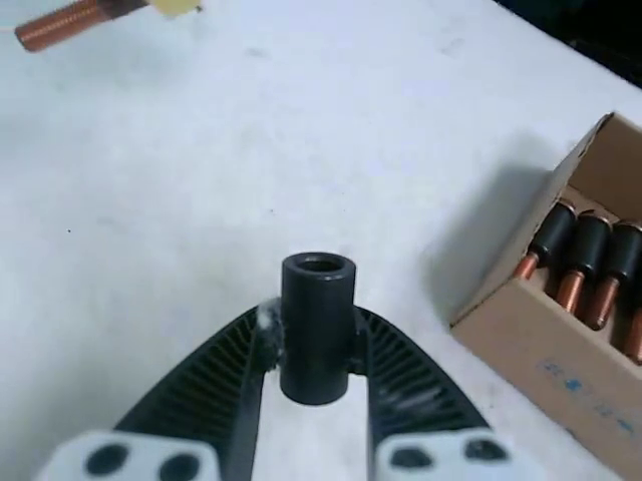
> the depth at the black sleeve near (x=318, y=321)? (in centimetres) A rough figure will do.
12 centimetres
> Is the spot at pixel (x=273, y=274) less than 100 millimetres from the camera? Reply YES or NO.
NO
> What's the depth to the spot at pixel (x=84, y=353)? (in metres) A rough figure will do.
0.17 metres
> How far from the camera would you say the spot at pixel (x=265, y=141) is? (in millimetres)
239 millimetres
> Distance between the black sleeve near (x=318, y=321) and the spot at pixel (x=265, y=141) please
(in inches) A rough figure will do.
6 inches
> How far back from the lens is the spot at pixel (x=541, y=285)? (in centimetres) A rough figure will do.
22 centimetres
